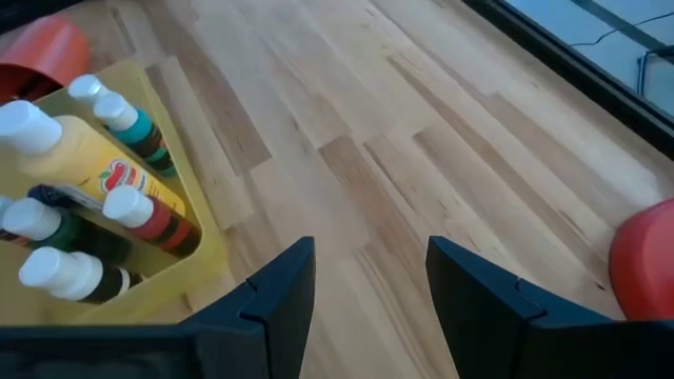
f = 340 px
How far are the fingers' ends from the cap at (32, 131)?
Approx. 22.7 cm.

How far does the hand have to reach forward to get level with the small dark paint bottle at (143, 215)?
Approx. 13.4 cm.

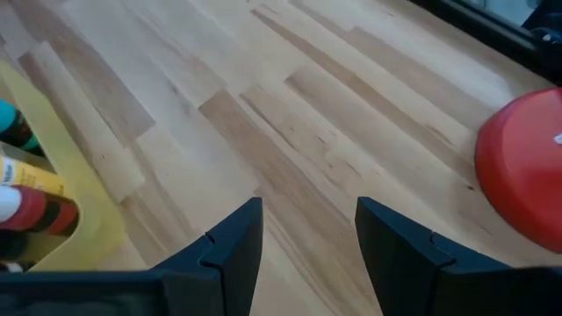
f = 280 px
How far are the fingers' ends from the larger yellow bottle at (20, 174)?
Approx. 26.2 cm.

